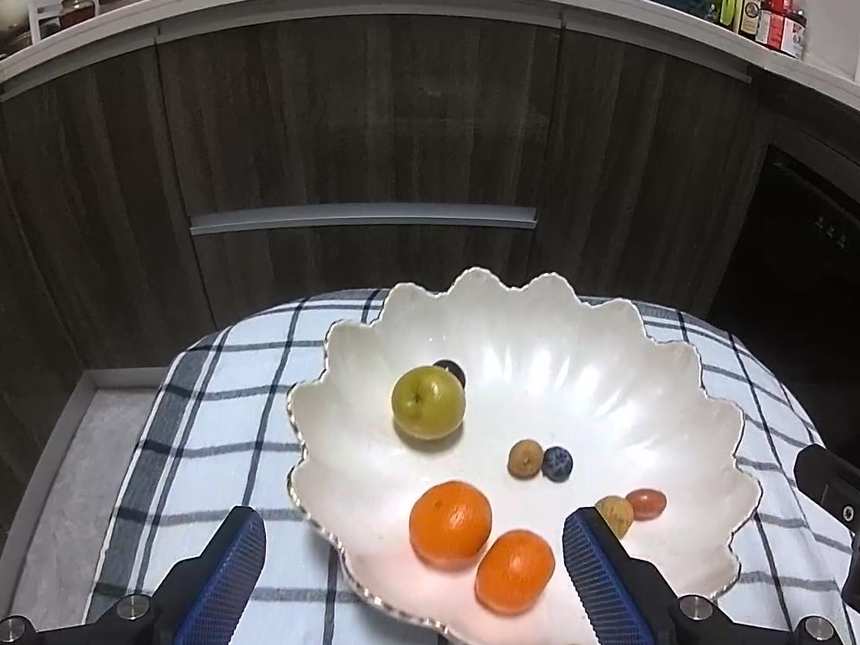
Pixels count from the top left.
Q1. need width of the firm green apple at x=429, y=398
1: 0.046 m
2: 0.127 m
3: 0.090 m
4: 0.064 m
A1. 1

Q2. How far off is the firm green apple at x=429, y=398 from whoever took this picture?
1: 0.289 m
2: 0.120 m
3: 0.186 m
A2. 1

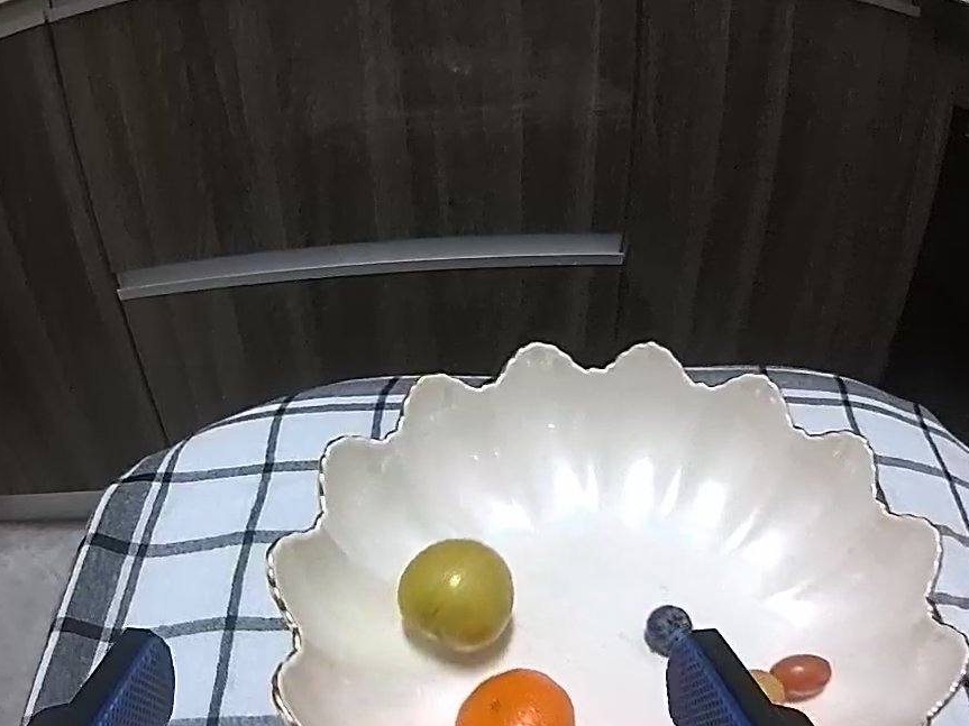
Q3. need width of the yellow-green round fruit at x=456, y=589
1: 0.095 m
2: 0.047 m
3: 0.192 m
4: 0.389 m
A3. 2

Q4. How far off is the white scalloped bowl at x=624, y=488 from whoever took this picture?
1: 0.190 m
2: 0.649 m
3: 0.351 m
A4. 3

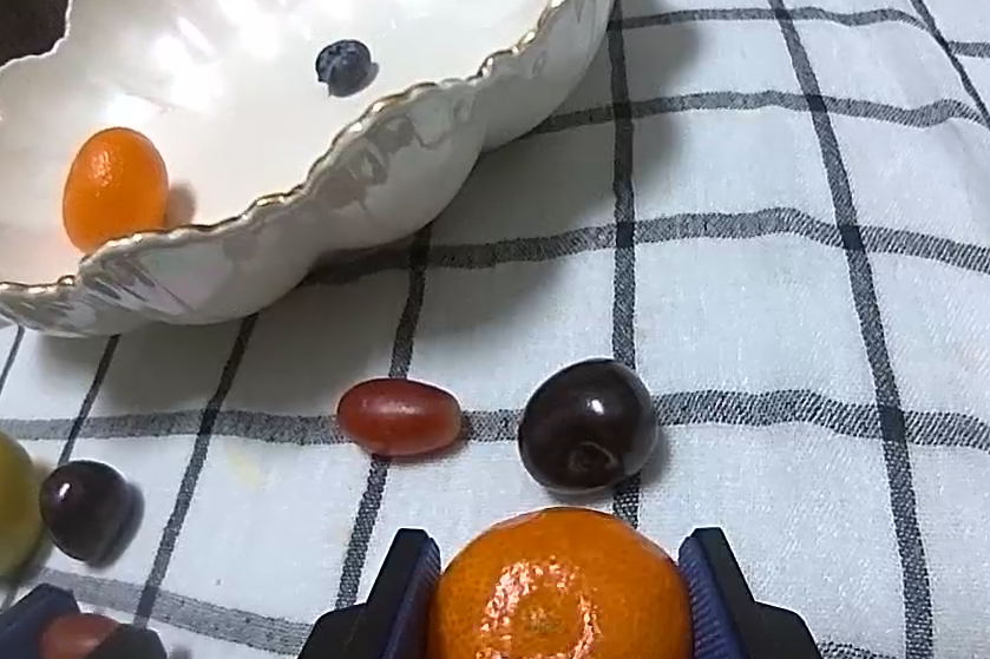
Q5. need width of the dark berry at x=590, y=424
1: 0.011 m
2: 0.045 m
3: 0.028 m
4: 0.017 m
A5. 3

Q6. How far off is the mandarin at x=557, y=617 from whoever took this picture?
1: 0.069 m
2: 0.049 m
3: 0.141 m
4: 0.099 m
A6. 4

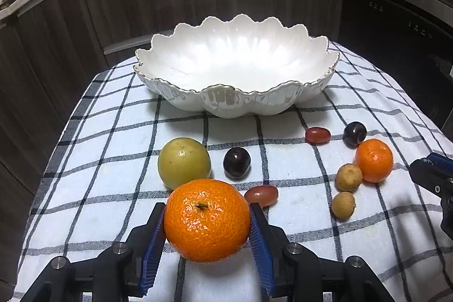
Q7. need width of the small orange at x=206, y=212
1: 0.042 m
2: 0.062 m
A7. 1

Q8. How far off is the white scalloped bowl at x=239, y=67 from whoever took this picture?
1: 0.335 m
2: 0.187 m
A8. 1

